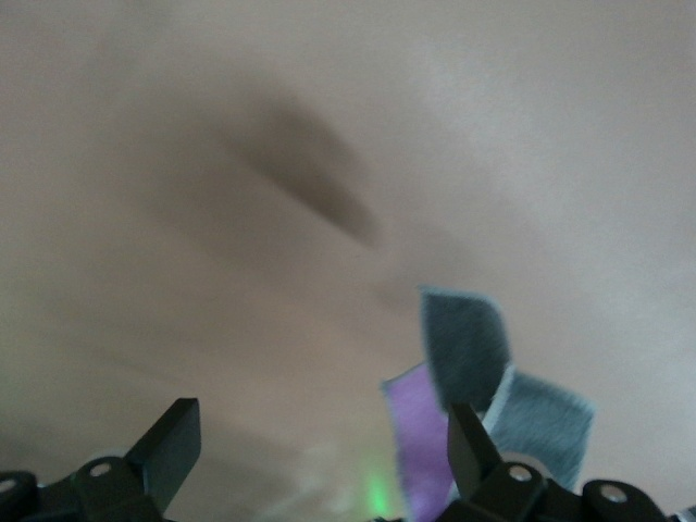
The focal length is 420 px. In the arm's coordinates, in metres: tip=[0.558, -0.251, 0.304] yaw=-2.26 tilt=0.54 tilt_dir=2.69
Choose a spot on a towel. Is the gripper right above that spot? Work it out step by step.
Towel: pixel (468, 343)
Where the gripper would land: (296, 152)
Error right in the picture ≈ 0.101 m
Error up in the picture ≈ -0.058 m
Picture right, in the arm's axes = (cos(yaw), sin(yaw)) = (cos(-2.26), sin(-2.26)) = (-0.636, -0.772)
Picture up, in the arm's axes = (-sin(yaw), cos(yaw)) = (0.772, -0.636)
Move = error right × picture right + error up × picture up = 0.101 × (-0.636, -0.772) + (-0.058) × (0.772, -0.636) = (-0.109, -0.041) m
Goal = tip + move = (0.558, -0.251) + (-0.109, -0.041) = (0.449, -0.292) m
Distance to move = √((-0.109)² + (-0.041)²) = 0.116 m
Lined up (within 0.02 m)? 0.116 ≥ 0.02, so no
